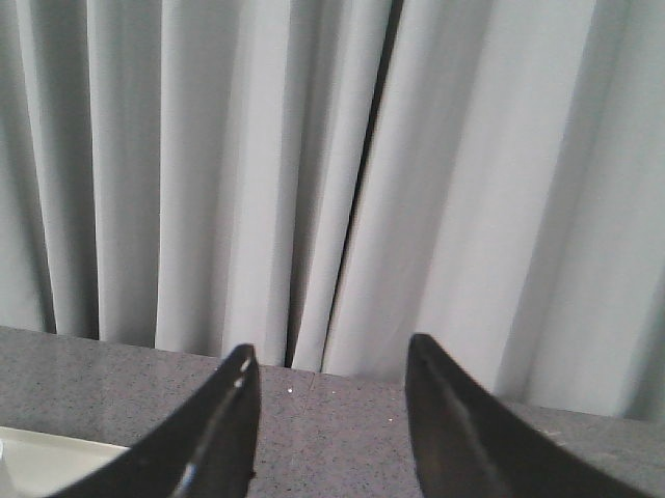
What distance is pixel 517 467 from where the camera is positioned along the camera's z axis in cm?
6.5

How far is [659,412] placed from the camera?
0.703 m

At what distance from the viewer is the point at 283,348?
0.718 m

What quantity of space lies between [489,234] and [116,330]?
21.21 inches

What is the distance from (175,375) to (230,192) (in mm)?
250

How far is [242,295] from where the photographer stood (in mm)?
698

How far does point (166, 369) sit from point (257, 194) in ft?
0.868

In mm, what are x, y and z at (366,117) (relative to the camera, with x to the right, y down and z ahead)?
(44, -142, 610)

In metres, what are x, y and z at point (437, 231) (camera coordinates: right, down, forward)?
(0.144, -0.007, 0.679)

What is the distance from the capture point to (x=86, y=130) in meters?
0.687

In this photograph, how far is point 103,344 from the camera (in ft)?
2.370

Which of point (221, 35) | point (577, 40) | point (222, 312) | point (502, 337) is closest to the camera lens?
point (577, 40)

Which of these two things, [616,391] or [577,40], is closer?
[577,40]

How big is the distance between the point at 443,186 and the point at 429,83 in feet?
0.432

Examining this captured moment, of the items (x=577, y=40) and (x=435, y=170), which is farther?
(x=435, y=170)

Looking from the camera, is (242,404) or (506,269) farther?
(506,269)

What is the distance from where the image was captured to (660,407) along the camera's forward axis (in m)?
0.702

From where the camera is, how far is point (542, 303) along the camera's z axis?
0.675 m

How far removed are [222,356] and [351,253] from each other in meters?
0.254

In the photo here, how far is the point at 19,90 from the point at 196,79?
0.238m

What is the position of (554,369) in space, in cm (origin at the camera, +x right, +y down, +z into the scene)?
(31.2, 18.4, 71.5)

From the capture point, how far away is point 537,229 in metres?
0.614

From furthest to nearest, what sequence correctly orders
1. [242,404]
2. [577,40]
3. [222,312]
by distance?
1. [222,312]
2. [577,40]
3. [242,404]
